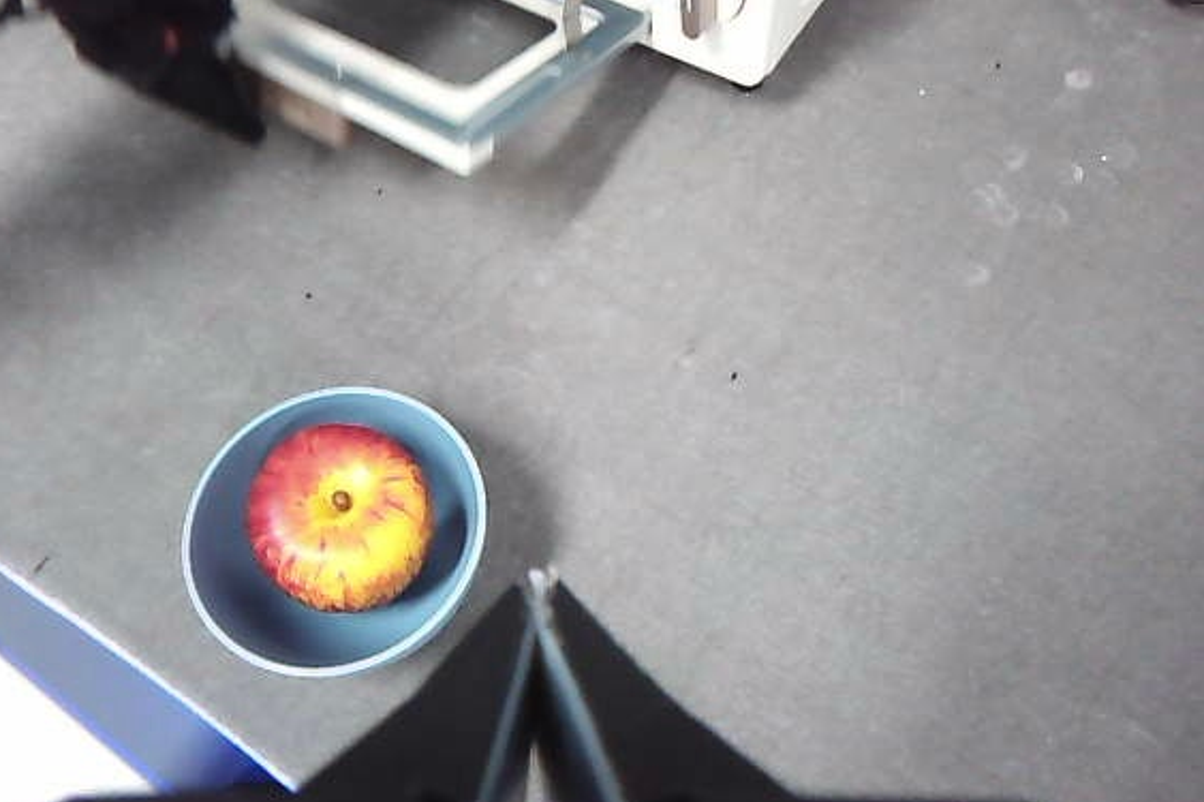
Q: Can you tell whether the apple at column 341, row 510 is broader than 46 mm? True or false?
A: true
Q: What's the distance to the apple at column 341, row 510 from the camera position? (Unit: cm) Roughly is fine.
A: 38 cm or so.
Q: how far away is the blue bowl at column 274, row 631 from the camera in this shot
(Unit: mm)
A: Maybe 391 mm.
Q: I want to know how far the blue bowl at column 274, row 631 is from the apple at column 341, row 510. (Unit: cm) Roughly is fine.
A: I'd say 6 cm.
